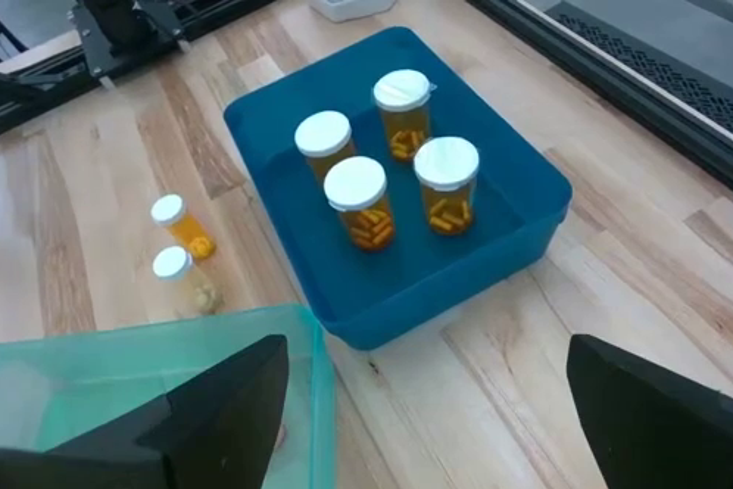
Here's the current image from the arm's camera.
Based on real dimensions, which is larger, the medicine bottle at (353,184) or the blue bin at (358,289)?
blue bin

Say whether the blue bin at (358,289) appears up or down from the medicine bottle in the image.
down

